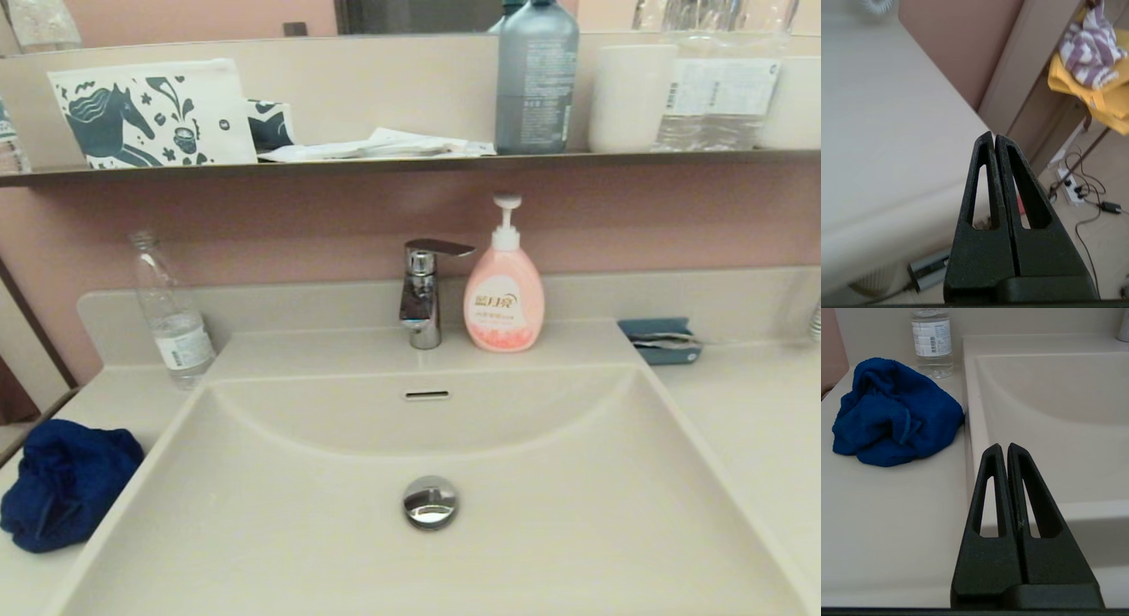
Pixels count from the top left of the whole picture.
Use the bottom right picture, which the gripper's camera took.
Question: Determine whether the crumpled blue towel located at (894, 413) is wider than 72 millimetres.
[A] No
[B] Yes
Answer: B

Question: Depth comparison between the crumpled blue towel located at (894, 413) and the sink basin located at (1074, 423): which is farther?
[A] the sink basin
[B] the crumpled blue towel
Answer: A

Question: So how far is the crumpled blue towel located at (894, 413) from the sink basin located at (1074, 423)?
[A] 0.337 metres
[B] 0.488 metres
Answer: A

